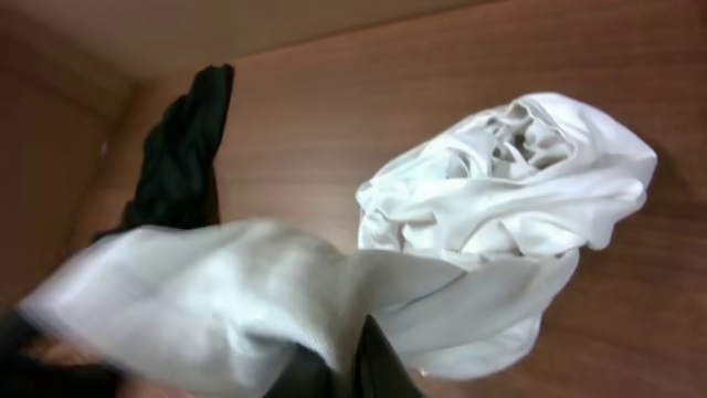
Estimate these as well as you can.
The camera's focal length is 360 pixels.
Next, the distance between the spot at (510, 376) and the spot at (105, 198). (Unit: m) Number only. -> 0.813
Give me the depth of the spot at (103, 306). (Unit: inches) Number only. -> 5.4
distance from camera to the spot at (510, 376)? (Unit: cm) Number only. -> 28.0
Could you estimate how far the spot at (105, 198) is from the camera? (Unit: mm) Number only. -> 753
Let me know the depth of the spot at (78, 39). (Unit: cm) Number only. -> 71.5
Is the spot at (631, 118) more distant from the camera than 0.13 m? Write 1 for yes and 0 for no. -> 1
